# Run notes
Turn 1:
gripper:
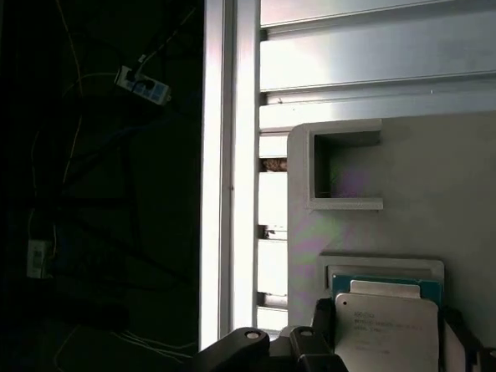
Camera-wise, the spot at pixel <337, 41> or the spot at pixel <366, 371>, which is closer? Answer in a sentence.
Checking the spot at pixel <337, 41> against the spot at pixel <366, 371>, the one with less depth is the spot at pixel <366, 371>.

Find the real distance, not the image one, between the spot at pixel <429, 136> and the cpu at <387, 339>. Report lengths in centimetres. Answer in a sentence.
Going straight from the spot at pixel <429, 136> to the cpu at <387, 339> covers 8.9 centimetres.

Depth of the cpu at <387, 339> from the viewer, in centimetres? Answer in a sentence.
Measured from the camera, the cpu at <387, 339> is 13.6 centimetres away.

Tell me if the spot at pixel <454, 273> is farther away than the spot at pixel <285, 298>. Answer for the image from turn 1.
No.

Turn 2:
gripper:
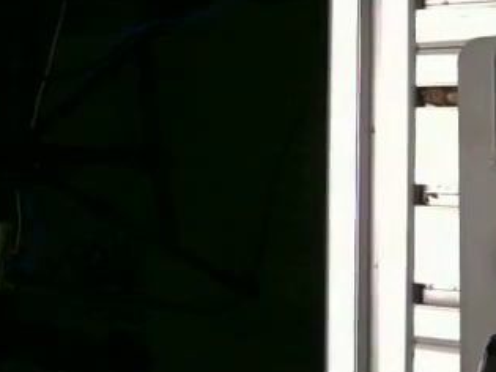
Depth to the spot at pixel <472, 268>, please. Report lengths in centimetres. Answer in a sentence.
Along the camera's viewing axis, the spot at pixel <472, 268> is 20.8 centimetres out.

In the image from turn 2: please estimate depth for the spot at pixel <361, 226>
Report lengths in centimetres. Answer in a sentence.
The camera is separated from the spot at pixel <361, 226> by 22.9 centimetres.

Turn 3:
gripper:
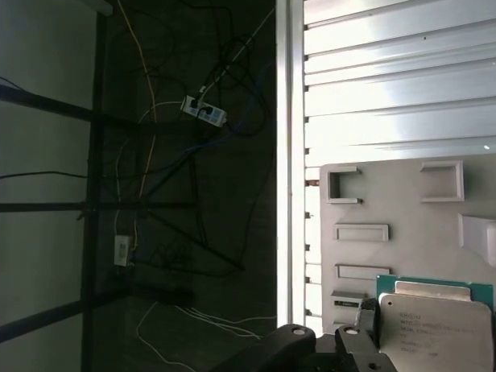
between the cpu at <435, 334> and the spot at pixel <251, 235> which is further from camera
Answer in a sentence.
Ranking the cpu at <435, 334> and the spot at pixel <251, 235> by depth, the farther comes out as the spot at pixel <251, 235>.

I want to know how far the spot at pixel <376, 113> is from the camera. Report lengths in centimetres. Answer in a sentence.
The camera depth at the spot at pixel <376, 113> is 33.5 centimetres.

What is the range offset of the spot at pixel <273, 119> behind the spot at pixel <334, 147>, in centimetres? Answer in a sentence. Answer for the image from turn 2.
Subtracting the depth of the spot at pixel <334, 147> from that of the spot at pixel <273, 119> gives 85.2 centimetres.

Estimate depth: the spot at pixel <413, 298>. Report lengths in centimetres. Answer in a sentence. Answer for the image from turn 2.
Along the camera's viewing axis, the spot at pixel <413, 298> is 22.9 centimetres out.

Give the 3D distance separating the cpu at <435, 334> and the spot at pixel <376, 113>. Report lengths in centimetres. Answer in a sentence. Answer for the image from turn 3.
distance from the cpu at <435, 334> to the spot at pixel <376, 113> is roughly 25.3 centimetres

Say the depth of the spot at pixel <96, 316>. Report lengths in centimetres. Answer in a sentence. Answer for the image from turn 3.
The range from the camera to the spot at pixel <96, 316> is 141.1 centimetres.

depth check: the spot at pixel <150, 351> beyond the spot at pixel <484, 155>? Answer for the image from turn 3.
Yes.

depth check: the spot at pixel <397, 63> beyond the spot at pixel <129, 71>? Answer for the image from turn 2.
No.

